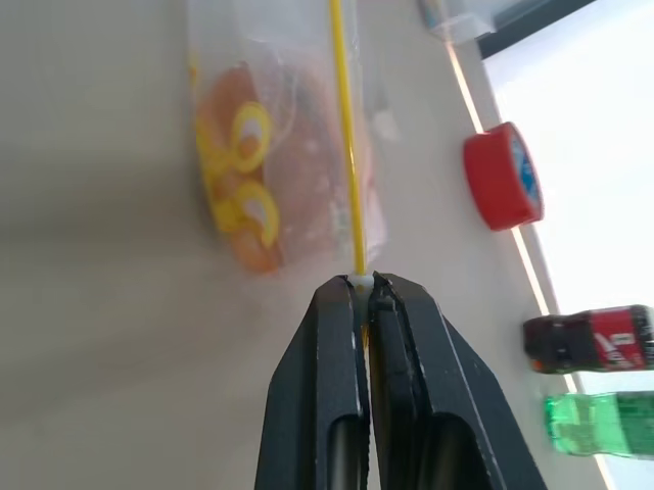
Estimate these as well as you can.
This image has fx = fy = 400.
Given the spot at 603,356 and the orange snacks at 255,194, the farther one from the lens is the spot at 603,356.
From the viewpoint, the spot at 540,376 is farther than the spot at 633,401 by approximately 82 millimeters.
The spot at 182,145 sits 152 millimeters from the camera.
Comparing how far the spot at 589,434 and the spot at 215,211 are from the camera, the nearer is the spot at 215,211.
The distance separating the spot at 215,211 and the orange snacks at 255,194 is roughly 17 millimeters.
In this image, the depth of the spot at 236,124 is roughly 146 millimeters.
